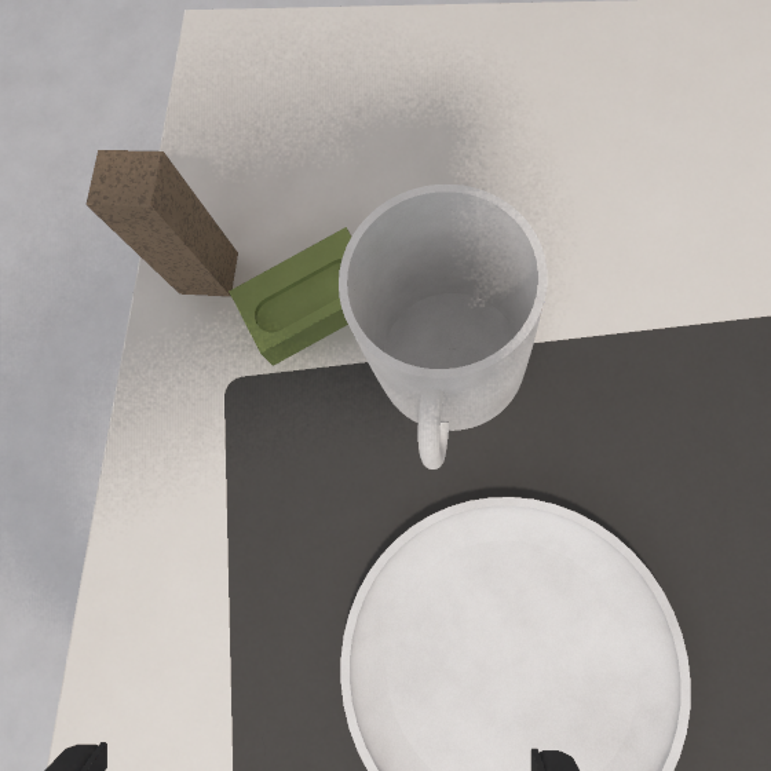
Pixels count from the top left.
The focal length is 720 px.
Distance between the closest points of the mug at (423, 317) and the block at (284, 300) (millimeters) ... 9
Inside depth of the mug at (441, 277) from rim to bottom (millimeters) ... 118
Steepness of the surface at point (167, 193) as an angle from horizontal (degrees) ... 90
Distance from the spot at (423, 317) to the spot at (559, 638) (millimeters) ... 196
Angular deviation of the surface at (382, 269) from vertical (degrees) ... 0
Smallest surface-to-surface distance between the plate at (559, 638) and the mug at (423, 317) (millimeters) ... 27
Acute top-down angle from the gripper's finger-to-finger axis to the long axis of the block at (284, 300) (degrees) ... 29
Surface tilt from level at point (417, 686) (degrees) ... 0
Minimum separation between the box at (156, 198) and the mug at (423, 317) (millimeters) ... 101
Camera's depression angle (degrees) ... 74
